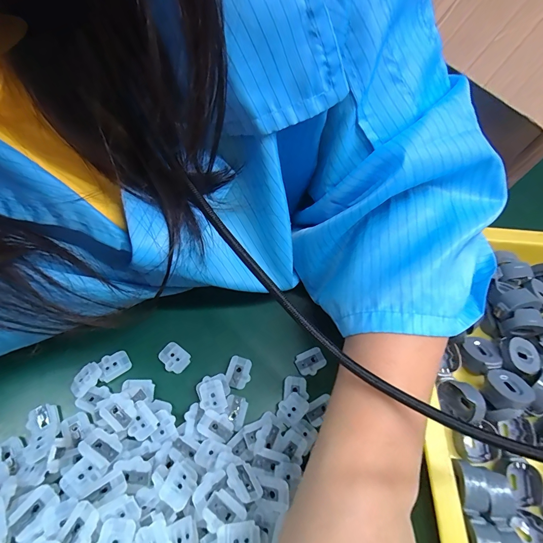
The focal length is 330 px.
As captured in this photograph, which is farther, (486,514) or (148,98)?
(486,514)

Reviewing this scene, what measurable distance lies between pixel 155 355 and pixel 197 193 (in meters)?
0.133

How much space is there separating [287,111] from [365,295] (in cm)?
10.7

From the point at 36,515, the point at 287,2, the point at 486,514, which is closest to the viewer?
the point at 287,2

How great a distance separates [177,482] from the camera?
0.574 ft

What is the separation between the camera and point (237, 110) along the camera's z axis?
15.4 centimetres

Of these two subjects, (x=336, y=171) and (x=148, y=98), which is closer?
(x=148, y=98)

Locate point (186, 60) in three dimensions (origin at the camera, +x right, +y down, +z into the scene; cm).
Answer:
(-3.4, -8.5, 13.2)

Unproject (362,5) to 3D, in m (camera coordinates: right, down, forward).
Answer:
(0.041, -0.120, 0.148)

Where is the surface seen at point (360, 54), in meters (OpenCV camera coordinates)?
(0.043, -0.105, 0.160)

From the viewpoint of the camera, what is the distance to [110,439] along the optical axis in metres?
0.195

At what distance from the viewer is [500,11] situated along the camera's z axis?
451 millimetres

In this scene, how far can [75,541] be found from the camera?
0.155 m

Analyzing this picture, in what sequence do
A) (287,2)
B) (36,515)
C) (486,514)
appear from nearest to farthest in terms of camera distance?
1. (287,2)
2. (36,515)
3. (486,514)

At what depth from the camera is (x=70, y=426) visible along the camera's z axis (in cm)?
21.0

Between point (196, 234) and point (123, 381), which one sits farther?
point (123, 381)

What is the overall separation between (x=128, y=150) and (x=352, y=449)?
0.588 ft

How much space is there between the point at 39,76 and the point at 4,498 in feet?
0.677

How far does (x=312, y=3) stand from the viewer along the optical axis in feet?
0.441

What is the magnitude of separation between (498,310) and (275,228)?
188mm

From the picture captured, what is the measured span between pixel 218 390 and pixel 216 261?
0.090m

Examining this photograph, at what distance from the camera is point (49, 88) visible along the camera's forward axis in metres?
0.149

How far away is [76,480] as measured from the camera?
0.181 m
